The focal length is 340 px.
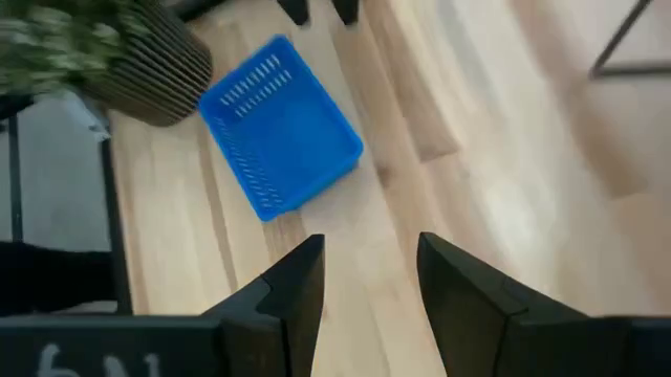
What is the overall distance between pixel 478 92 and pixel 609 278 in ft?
0.665

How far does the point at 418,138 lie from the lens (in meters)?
0.352

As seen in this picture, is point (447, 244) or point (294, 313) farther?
point (447, 244)

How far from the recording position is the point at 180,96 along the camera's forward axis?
1.321 feet

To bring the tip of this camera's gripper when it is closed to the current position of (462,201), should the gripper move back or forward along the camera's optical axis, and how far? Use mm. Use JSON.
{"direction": "forward", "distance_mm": 217}

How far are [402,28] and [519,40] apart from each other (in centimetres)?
12.4

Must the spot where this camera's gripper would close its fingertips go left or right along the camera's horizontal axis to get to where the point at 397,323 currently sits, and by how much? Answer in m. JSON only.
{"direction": "right", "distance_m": 0.046}

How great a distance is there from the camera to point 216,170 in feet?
1.347

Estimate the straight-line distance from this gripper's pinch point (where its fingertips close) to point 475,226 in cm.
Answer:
24.1

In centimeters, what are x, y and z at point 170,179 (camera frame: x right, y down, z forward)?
(-21.0, -1.3, 42.6)

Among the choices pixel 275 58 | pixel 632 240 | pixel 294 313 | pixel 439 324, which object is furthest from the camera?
pixel 275 58

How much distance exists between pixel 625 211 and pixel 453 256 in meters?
0.297

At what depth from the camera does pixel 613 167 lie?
0.976 ft

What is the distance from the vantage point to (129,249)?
1.378 ft

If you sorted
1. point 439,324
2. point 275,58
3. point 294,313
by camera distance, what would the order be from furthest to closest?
point 275,58
point 439,324
point 294,313

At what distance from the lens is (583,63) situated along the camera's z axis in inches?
12.73

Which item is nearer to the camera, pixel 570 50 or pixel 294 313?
pixel 294 313

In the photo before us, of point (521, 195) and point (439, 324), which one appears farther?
point (521, 195)

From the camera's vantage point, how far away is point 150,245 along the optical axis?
16.24 inches

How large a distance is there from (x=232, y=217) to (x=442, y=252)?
0.338 m

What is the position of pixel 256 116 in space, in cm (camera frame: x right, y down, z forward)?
(-9.7, -8.8, 40.8)

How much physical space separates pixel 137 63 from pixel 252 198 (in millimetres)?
184

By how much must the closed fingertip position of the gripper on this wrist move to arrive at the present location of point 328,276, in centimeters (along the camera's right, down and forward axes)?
(-1.9, 7.0, 23.6)

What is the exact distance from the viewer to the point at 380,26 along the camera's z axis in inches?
15.48

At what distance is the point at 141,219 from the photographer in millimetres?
425

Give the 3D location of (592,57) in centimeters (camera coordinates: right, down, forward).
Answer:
(24.5, -12.8, 32.2)
